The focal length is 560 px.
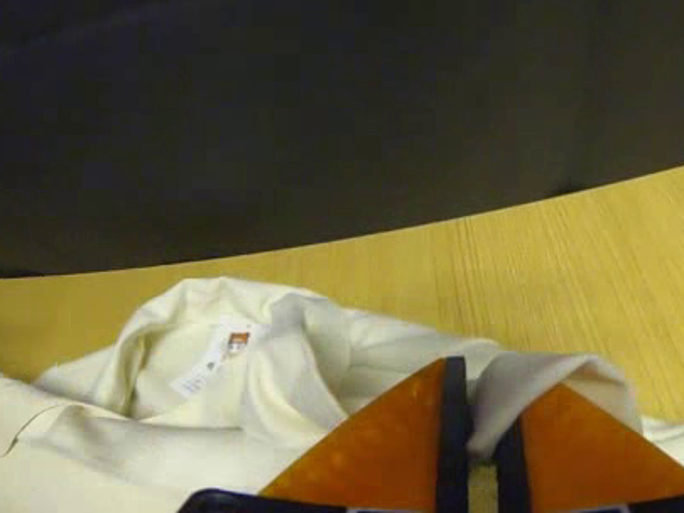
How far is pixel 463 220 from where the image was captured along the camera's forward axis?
0.405 metres

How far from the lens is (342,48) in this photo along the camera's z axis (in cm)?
27.1

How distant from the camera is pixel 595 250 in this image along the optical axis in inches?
13.50

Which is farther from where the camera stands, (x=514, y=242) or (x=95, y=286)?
(x=95, y=286)

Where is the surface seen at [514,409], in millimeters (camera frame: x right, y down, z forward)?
(38, 42, 119)

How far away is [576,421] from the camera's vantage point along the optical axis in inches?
4.34

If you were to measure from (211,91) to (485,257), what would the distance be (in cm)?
22.3

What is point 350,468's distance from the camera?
0.334ft

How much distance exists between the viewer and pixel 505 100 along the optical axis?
0.991 ft

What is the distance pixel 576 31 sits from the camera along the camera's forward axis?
25.6 centimetres

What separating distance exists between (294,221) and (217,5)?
20.0cm

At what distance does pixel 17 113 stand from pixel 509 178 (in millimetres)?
351

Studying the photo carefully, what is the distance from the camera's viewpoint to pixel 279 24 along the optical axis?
10.11 inches

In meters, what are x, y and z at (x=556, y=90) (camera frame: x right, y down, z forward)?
(0.130, -0.113, 0.294)

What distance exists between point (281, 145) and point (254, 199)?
0.064m

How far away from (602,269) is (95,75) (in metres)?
0.350

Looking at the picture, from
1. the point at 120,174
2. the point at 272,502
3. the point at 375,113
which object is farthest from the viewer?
the point at 120,174

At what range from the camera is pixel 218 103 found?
1.003ft

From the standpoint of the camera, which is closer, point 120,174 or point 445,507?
point 445,507

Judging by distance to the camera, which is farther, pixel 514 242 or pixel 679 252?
pixel 514 242

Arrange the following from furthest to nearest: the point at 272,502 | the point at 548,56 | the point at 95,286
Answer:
the point at 95,286 → the point at 548,56 → the point at 272,502

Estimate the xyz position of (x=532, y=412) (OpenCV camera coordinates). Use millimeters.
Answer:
(41, 43, 117)
